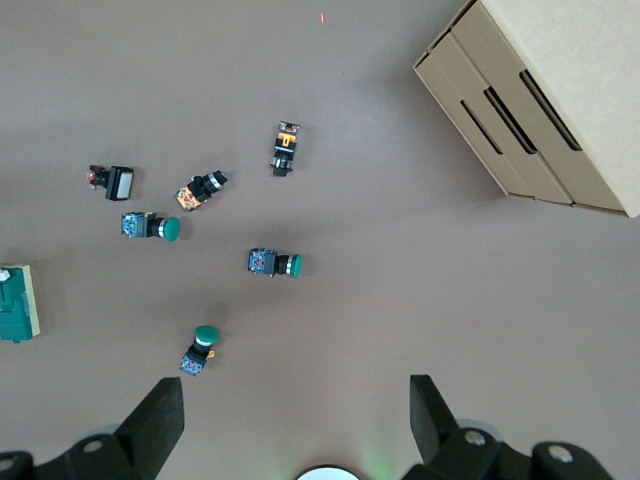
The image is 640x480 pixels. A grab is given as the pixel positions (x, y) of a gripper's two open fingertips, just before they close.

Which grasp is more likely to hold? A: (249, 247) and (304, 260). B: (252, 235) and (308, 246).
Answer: A

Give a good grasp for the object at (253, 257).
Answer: [[274, 277], [278, 243]]

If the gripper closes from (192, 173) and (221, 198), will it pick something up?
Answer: Yes

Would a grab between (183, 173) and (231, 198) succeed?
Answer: Yes

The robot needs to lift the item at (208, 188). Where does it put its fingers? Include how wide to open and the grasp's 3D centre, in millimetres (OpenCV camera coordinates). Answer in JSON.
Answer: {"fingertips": [[191, 172], [216, 202]], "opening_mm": 58, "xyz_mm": [-182, -82, 592]}

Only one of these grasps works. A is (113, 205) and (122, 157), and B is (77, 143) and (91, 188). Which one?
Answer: A

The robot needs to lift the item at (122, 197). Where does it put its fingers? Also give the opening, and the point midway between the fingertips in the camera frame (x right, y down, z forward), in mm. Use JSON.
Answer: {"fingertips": [[113, 156], [113, 207]], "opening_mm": 78, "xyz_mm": [-320, -92, 590]}

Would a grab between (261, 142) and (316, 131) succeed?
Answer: Yes

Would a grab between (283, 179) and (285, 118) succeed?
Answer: Yes

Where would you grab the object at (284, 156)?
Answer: [[270, 147], [302, 154]]

